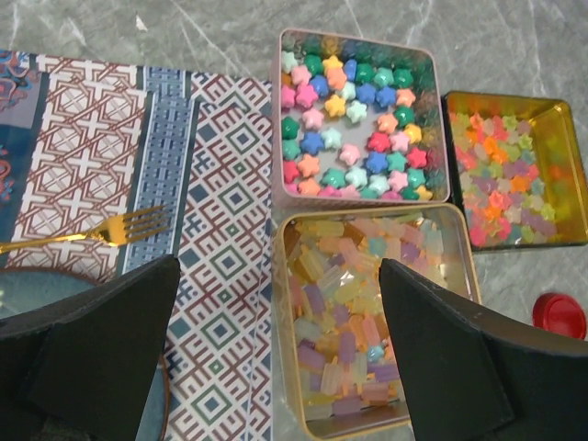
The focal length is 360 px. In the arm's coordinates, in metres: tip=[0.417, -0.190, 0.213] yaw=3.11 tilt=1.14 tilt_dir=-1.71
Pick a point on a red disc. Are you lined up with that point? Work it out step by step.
Red disc: pixel (558, 312)
Going straight down, the gripper lands at: (238, 292)
Gap right in the image ≈ 0.361 m
Gap up in the image ≈ -0.014 m
Image right, in the arm's axes = (cos(yaw), sin(yaw)) = (cos(3.11), sin(3.11)) = (-1.000, 0.032)
Image up, in the arm's axes = (-sin(yaw), cos(yaw)) = (-0.032, -1.000)
Move = gap right * image right + gap up * image up = 0.361 * (-1.000, 0.032) + (-0.014) * (-0.032, -1.000) = (-0.361, 0.026) m
New position = tip + move = (0.417, -0.190) + (-0.361, 0.026) = (0.056, -0.164) m
Length of the move = sqrt((-0.361)^2 + 0.026^2) = 0.362 m
Lined up (within 0.02 m)? 0.362 >= 0.02, so no
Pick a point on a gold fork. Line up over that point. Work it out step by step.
Gold fork: pixel (119, 230)
Going straight down, the gripper lands at: (238, 292)
Gap right in the image ≈ -0.108 m
Gap up in the image ≈ 0.050 m
Image right, in the arm's axes = (cos(yaw), sin(yaw)) = (cos(3.11), sin(3.11)) = (-1.000, 0.032)
Image up, in the arm's axes = (-sin(yaw), cos(yaw)) = (-0.032, -1.000)
Move = gap right * image right + gap up * image up = -0.108 * (-1.000, 0.032) + 0.050 * (-0.032, -1.000) = (0.106, -0.053) m
New position = tip + move = (0.417, -0.190) + (0.106, -0.053) = (0.523, -0.243) m
Length of the move = sqrt(0.106^2 + (-0.053)^2) = 0.119 m
Lined up already (within 0.02 m)? 0.119 >= 0.02, so no
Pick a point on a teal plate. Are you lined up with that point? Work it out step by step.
Teal plate: pixel (28, 288)
Going straight down, the gripper lands at: (238, 292)
Gap right in the image ≈ -0.164 m
Gap up in the image ≈ -0.005 m
Image right, in the arm's axes = (cos(yaw), sin(yaw)) = (cos(3.11), sin(3.11)) = (-1.000, 0.032)
Image up, in the arm's axes = (-sin(yaw), cos(yaw)) = (-0.032, -1.000)
Move = gap right * image right + gap up * image up = -0.164 * (-1.000, 0.032) + (-0.005) * (-0.032, -1.000) = (0.164, 0.000) m
New position = tip + move = (0.417, -0.190) + (0.164, 0.000) = (0.581, -0.190) m
Length of the move = sqrt(0.164^2 + 0.000^2) = 0.164 m
Lined up (within 0.02 m)? 0.164 >= 0.02, so no
